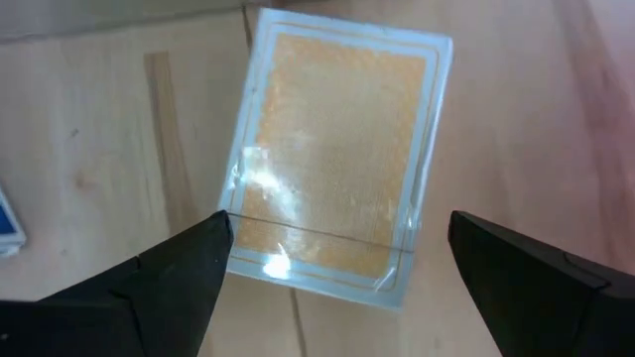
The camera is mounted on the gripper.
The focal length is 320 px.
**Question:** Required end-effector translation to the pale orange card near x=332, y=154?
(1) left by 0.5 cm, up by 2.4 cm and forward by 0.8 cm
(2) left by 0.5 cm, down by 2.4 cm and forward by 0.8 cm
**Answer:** (1)

